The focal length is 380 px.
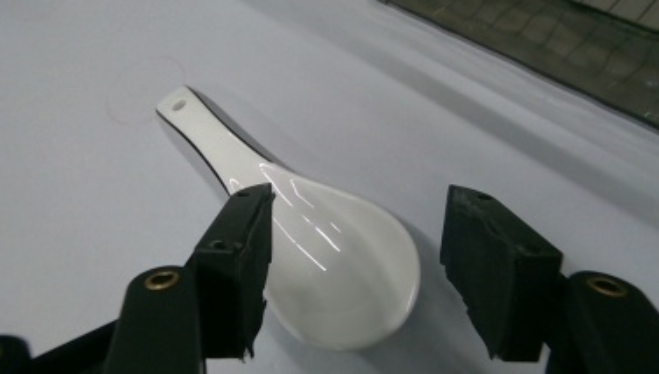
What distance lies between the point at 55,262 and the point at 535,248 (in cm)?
15.9

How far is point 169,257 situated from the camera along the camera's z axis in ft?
0.435

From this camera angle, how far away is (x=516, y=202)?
120mm

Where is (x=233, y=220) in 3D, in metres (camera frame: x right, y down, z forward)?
(-0.018, 0.006, 0.073)

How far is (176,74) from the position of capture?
0.567 feet

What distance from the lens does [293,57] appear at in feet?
0.539

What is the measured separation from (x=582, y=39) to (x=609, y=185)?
0.055 m

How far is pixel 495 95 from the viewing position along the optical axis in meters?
0.138

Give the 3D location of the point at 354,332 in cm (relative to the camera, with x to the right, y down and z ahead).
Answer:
(0.6, 3.5, 9.1)

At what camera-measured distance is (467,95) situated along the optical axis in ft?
0.460

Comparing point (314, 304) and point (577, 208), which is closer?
point (314, 304)

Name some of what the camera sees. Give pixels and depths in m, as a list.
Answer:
- worktop (55,176): 0.159 m

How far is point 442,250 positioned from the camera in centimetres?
10.7

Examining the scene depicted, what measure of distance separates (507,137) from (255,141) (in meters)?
0.091

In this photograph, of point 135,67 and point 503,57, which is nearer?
point 503,57

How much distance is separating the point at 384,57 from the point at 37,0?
215 mm

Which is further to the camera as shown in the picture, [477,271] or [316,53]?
[316,53]

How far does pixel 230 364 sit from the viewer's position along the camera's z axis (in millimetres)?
114
